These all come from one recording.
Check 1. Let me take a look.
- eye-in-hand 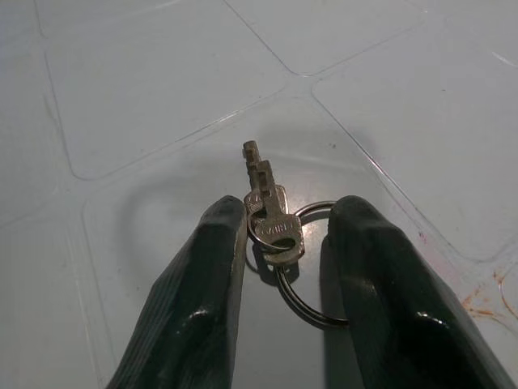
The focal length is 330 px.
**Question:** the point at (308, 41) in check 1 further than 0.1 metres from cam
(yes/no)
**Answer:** yes

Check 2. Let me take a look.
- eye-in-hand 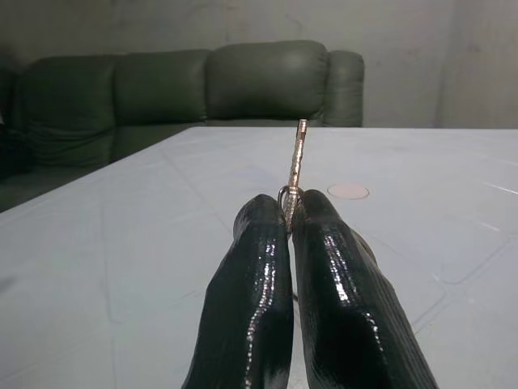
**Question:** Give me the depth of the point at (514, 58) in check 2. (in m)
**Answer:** 0.916 metres

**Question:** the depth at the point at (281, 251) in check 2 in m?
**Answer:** 0.069 metres

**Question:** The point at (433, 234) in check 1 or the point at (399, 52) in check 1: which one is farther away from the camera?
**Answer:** the point at (399, 52) in check 1

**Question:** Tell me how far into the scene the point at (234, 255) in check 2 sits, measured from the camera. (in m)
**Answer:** 0.071 metres

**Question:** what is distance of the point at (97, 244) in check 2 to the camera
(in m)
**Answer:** 0.292 metres

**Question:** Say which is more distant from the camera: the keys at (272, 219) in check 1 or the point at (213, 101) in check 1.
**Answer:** the point at (213, 101) in check 1

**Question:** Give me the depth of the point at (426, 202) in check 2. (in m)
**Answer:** 0.352 metres

